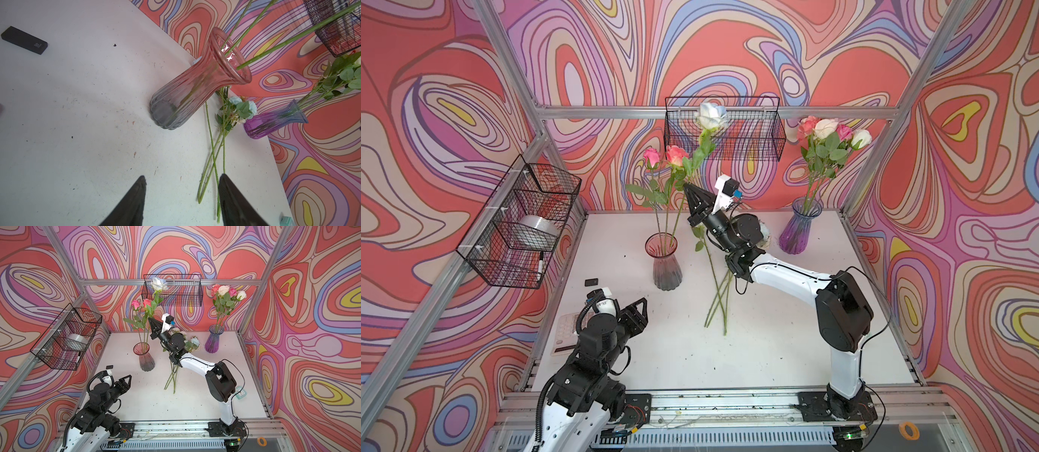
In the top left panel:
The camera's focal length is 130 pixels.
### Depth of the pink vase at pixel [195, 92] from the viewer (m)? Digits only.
0.23

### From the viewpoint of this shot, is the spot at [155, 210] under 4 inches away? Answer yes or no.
No

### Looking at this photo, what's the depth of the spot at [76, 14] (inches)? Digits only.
12

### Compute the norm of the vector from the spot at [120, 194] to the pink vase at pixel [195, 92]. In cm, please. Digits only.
21

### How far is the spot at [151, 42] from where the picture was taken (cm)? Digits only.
44

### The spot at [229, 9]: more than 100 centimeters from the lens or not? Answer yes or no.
No

